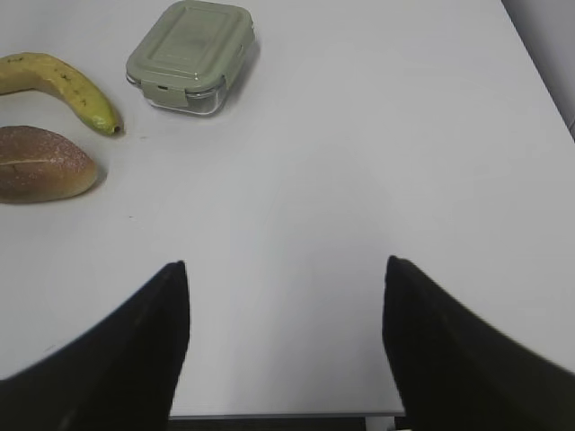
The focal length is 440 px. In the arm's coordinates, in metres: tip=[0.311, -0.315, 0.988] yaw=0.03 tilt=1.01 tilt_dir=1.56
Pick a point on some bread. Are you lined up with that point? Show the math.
Bread: pixel (41, 163)
Where the gripper would land if lowered straight down: (260, 413)
Gap right in the image: about -0.190 m
Gap up in the image: about 0.190 m
Image right, in the arm's axes = (cos(yaw), sin(yaw)) = (cos(0.03), sin(0.03)) = (1.000, 0.030)
Image up, in the arm's axes = (-sin(yaw), cos(yaw)) = (-0.030, 1.000)
Move = gap right * image right + gap up * image up = -0.190 * (1.000, 0.030) + 0.190 * (-0.030, 1.000) = (-0.196, 0.184) m
New position = tip + move = (0.311, -0.315) + (-0.196, 0.184) = (0.115, -0.131) m
Length of the move = sqrt((-0.196)^2 + 0.184^2) = 0.269 m
Lined up (within 0.02 m)? 0.269 >= 0.02, so no
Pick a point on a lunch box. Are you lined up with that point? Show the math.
Lunch box: pixel (190, 55)
Where the gripper would land if lowered straight down: (260, 413)
Gap right in the image: about -0.077 m
Gap up in the image: about 0.320 m
Image right, in the arm's axes = (cos(yaw), sin(yaw)) = (cos(0.03), sin(0.03)) = (1.000, 0.030)
Image up, in the arm's axes = (-sin(yaw), cos(yaw)) = (-0.030, 1.000)
Move = gap right * image right + gap up * image up = -0.077 * (1.000, 0.030) + 0.320 * (-0.030, 1.000) = (-0.087, 0.318) m
New position = tip + move = (0.311, -0.315) + (-0.087, 0.318) = (0.224, 0.003) m
Length of the move = sqrt((-0.087)^2 + 0.318^2) = 0.330 m
Lined up (within 0.02 m)? 0.330 >= 0.02, so no
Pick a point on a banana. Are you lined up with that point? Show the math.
Banana: pixel (63, 82)
Where the gripper would land if lowered straight down: (260, 413)
Gap right in the image: about -0.210 m
Gap up in the image: about 0.311 m
Image right, in the arm's axes = (cos(yaw), sin(yaw)) = (cos(0.03), sin(0.03)) = (1.000, 0.030)
Image up, in the arm's axes = (-sin(yaw), cos(yaw)) = (-0.030, 1.000)
Move = gap right * image right + gap up * image up = -0.210 * (1.000, 0.030) + 0.311 * (-0.030, 1.000) = (-0.219, 0.305) m
New position = tip + move = (0.311, -0.315) + (-0.219, 0.305) = (0.092, -0.010) m
Length of the move = sqrt((-0.219)^2 + 0.305^2) = 0.375 m
Lined up (within 0.02 m)? 0.375 >= 0.02, so no
